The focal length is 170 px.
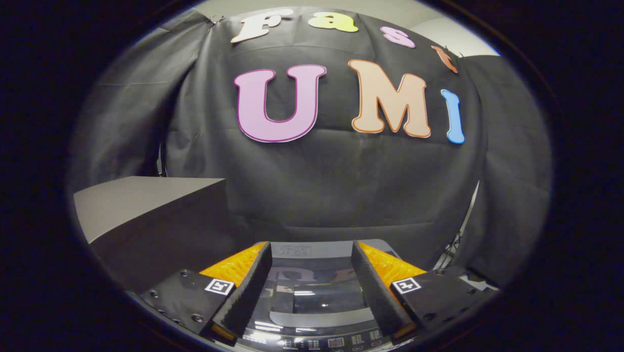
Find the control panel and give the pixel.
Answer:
(321, 341)

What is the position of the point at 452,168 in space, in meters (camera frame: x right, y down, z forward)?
(0.549, -0.037, 0.474)

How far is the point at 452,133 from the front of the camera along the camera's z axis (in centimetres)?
44.8

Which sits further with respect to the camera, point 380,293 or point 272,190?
point 272,190

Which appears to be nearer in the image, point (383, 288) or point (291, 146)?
point (383, 288)

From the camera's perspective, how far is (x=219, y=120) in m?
0.42

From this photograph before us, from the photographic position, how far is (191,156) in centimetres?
43.3

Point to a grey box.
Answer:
(150, 214)

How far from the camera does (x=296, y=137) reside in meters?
0.43

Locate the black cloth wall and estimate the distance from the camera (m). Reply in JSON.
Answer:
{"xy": [341, 184], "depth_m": 0.465}

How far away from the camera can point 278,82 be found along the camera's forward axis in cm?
40.0

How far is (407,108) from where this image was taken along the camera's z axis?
0.42 m

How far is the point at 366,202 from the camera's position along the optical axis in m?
0.48

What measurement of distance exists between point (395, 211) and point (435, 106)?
18.68 inches

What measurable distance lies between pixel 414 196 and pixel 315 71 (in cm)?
54.9

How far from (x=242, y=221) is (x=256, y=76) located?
522 mm

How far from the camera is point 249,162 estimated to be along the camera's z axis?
449 mm

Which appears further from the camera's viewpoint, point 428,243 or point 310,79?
point 428,243

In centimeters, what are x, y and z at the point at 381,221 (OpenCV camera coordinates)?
(23.0, 17.2, 49.5)

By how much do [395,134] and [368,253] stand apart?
0.44 metres
